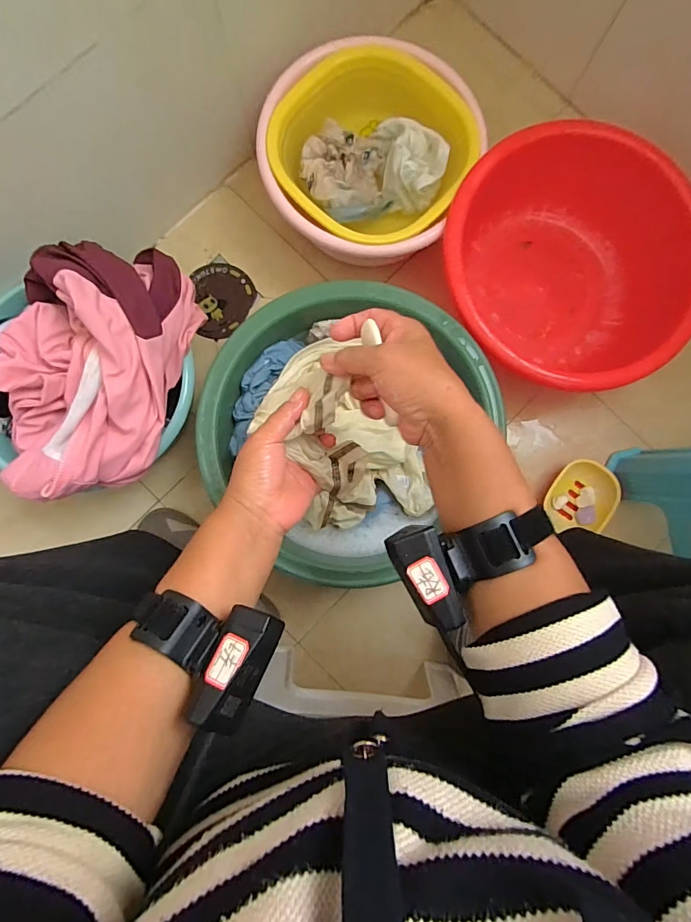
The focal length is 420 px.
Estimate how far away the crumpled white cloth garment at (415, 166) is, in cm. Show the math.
Endpoints: (409, 118), (409, 214)
Real span ≈ 13.8 cm
Span in the image = 214 − 118 = 96 px
Distance = focal length × real span / span in the image = 420 × 13.8 / 96 = 60.4 cm
